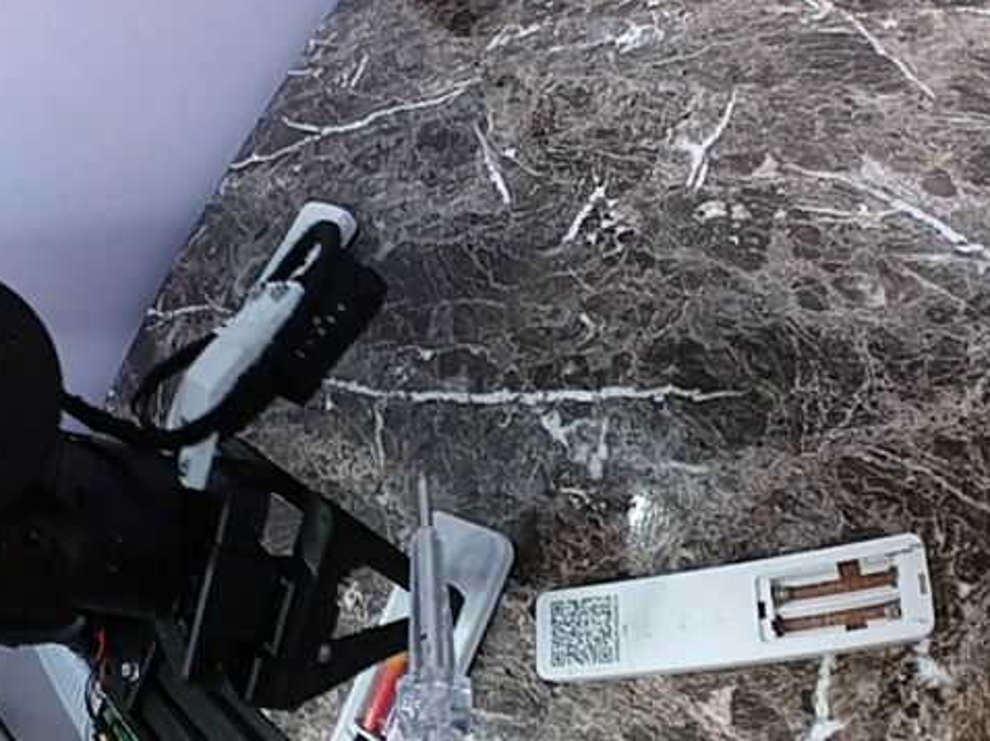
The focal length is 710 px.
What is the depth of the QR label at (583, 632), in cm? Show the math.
Real size ≈ 2.5 cm
Opposite edges: (583, 599), (583, 665)
Apparent size = 665 - 599 = 66 px
Depth = focal length · real size / apparent size = 710 · 2.5 / 66 = 26.9 cm
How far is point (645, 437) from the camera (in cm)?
29.3
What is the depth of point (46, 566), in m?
0.183
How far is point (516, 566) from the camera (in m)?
0.312
